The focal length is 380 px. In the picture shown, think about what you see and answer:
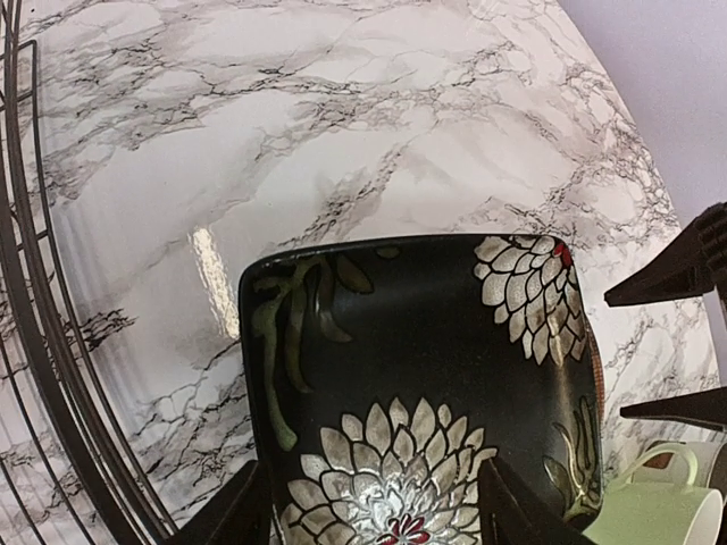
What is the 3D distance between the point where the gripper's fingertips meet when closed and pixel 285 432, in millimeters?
59

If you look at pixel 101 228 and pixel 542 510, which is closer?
pixel 542 510

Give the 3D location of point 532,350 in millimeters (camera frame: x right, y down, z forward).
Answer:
(94, 40, 207)

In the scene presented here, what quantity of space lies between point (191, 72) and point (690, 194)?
541mm

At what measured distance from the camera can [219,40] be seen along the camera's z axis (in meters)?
0.218

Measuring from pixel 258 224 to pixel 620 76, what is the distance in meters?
0.503

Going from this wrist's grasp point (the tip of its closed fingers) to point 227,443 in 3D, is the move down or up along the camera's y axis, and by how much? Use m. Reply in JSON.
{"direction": "down", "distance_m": 0.031}

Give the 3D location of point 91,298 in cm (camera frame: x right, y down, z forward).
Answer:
(-14.8, 0.9, 16.7)

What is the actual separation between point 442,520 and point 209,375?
5.54 inches

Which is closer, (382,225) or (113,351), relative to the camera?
(113,351)

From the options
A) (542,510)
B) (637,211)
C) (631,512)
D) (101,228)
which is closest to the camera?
(542,510)

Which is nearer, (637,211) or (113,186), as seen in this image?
(113,186)

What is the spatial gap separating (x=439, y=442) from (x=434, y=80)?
0.840ft

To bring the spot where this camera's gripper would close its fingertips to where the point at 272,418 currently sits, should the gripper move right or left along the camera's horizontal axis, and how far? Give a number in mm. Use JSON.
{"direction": "left", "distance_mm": 38}

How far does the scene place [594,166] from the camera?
323mm

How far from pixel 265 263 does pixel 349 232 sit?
9.0 centimetres

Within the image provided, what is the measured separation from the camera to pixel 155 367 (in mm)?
173

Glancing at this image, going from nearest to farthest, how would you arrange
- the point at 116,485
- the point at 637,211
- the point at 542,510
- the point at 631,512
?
the point at 542,510, the point at 116,485, the point at 631,512, the point at 637,211

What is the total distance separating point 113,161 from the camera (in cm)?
18.2

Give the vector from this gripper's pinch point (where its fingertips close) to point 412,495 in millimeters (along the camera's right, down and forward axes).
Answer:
(19, 50, 71)

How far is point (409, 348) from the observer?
0.583 ft

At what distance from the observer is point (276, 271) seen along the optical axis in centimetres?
14.4

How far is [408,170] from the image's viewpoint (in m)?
0.245

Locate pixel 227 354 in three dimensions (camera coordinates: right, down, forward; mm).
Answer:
(-74, 38, 188)

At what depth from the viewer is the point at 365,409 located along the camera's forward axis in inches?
6.43

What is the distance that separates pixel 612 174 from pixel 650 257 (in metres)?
0.096

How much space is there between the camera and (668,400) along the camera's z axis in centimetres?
14.3
